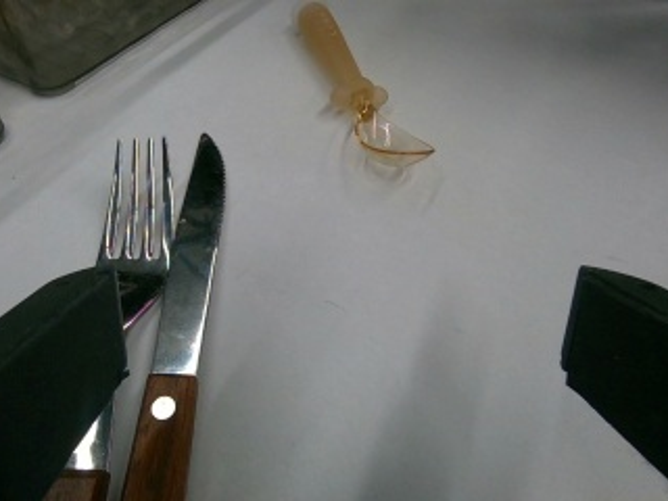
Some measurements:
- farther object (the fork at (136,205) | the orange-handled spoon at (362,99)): orange-handled spoon
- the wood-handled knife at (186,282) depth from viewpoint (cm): 13.8
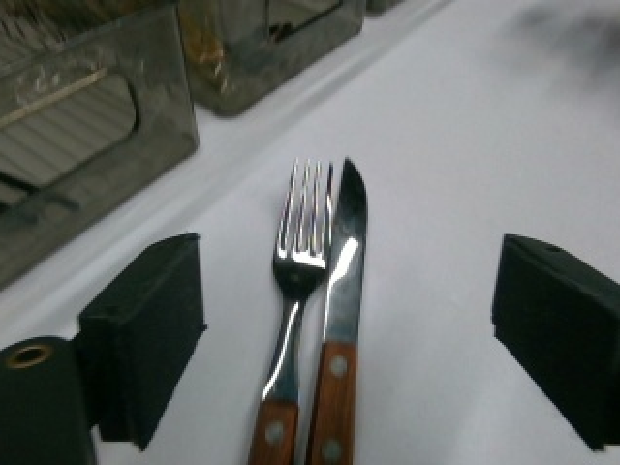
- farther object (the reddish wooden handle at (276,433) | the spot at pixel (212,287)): spot at pixel (212,287)
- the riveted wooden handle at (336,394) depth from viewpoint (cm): 14.0
